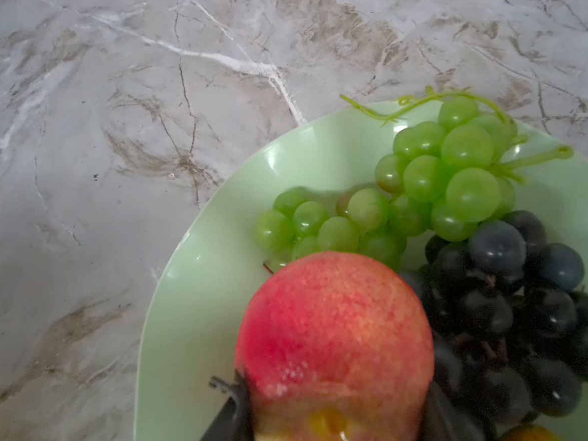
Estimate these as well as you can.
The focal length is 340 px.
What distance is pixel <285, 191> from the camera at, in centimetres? I'd say 18.2cm.
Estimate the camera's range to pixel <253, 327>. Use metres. That's 0.092m.
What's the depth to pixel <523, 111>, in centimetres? 21.5cm.
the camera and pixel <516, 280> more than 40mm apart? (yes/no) yes
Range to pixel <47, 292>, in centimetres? Roughly 25.6cm.
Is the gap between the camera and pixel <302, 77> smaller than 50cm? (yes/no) yes
